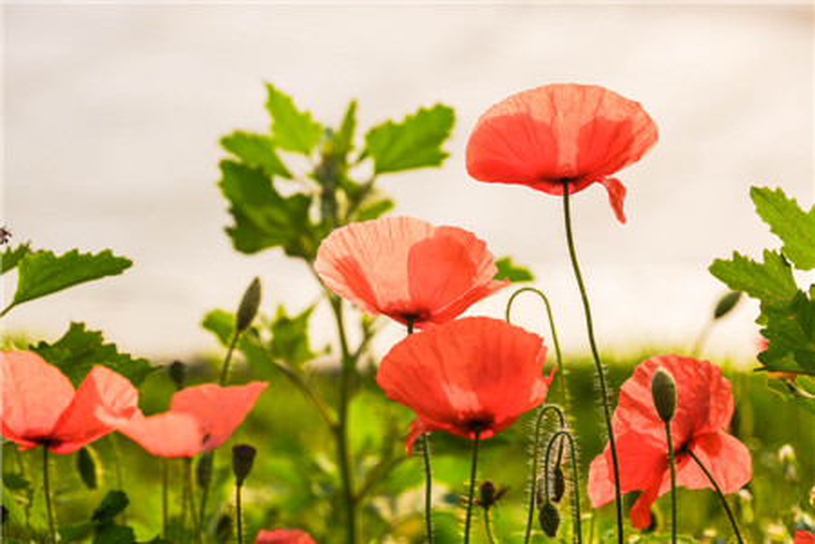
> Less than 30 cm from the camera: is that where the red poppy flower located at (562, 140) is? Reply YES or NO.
NO.
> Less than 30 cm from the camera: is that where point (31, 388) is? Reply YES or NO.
NO.
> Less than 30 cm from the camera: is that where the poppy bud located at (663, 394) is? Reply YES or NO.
NO.
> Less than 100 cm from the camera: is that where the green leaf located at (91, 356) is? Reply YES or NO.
YES.
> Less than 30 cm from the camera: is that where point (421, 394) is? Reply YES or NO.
NO.
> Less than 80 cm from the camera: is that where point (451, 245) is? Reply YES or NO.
YES.
